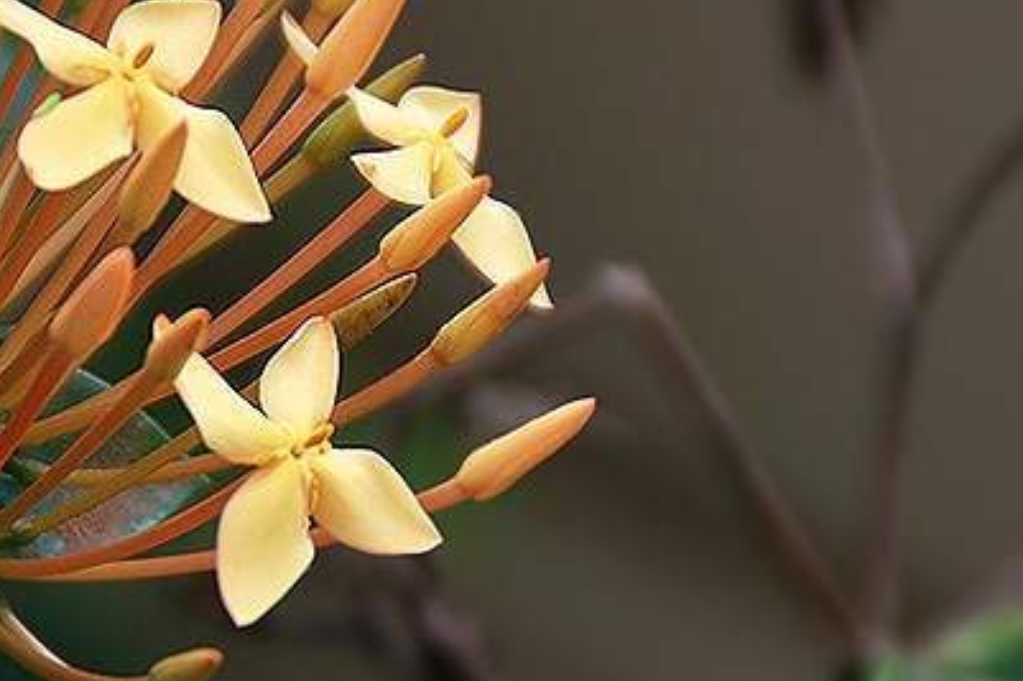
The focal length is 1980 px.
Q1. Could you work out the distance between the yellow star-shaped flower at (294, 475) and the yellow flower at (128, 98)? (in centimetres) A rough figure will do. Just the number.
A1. 3

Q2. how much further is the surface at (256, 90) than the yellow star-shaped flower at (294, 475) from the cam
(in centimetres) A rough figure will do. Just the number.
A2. 3

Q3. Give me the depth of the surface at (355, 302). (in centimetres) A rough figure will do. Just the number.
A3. 16

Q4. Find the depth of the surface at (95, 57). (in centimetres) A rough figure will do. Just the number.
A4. 15

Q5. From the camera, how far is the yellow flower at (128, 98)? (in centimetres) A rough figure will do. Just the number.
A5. 15

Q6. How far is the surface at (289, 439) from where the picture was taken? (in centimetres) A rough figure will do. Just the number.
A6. 15

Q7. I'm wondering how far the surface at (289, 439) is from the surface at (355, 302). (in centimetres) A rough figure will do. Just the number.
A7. 2

